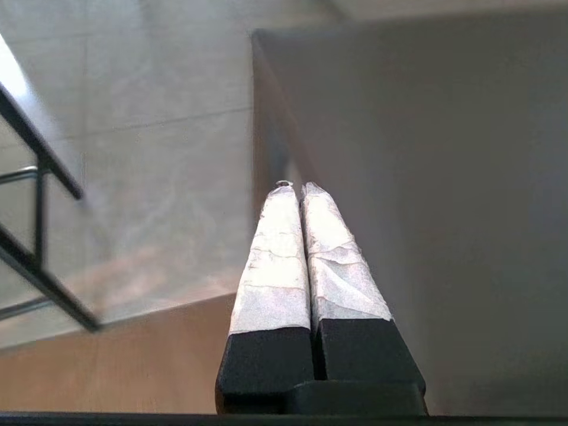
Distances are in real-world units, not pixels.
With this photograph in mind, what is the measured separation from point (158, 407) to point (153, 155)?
666mm

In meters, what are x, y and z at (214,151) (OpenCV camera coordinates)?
(-0.201, -0.179, 1.102)

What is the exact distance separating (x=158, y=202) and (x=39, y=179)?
0.910 feet

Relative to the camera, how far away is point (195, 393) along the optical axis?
0.70 m

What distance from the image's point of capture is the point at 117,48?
139.4 cm

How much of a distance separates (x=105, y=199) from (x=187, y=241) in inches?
10.04

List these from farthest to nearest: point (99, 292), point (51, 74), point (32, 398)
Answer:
point (51, 74) → point (99, 292) → point (32, 398)

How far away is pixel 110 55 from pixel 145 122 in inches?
16.45

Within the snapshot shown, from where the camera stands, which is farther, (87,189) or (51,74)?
(51,74)

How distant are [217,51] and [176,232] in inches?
32.79

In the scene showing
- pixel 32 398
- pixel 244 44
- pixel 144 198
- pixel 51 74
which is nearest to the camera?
pixel 32 398

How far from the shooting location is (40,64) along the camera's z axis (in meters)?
1.29

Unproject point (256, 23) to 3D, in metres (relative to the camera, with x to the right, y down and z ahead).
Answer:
(-0.115, -0.786, 1.588)

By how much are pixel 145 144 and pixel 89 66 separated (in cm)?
46.8

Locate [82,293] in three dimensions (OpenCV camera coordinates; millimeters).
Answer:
(-434, 173, 799)

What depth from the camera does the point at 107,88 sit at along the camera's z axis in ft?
4.07

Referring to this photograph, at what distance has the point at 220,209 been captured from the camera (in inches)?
38.39

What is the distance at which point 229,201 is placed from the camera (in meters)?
0.99

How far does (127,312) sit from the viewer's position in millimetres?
784

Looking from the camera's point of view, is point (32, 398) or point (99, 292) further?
point (99, 292)

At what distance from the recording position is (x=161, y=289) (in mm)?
823

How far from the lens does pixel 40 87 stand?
121.4 centimetres
